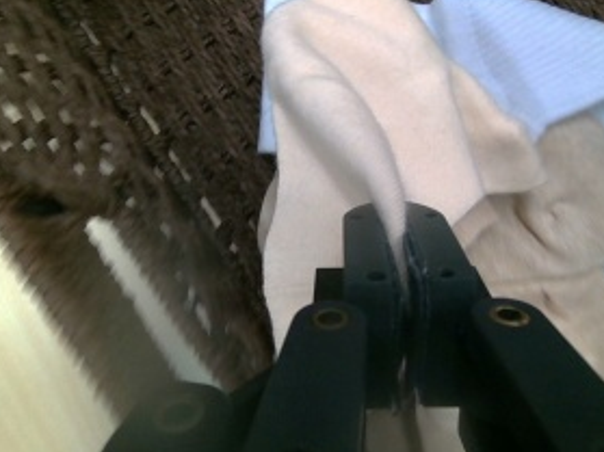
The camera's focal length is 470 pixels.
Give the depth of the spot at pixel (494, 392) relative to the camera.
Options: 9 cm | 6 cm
6 cm
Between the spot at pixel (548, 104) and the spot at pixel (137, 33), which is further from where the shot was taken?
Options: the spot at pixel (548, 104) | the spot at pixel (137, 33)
the spot at pixel (137, 33)
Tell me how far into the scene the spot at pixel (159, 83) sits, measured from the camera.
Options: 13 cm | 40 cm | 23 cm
23 cm
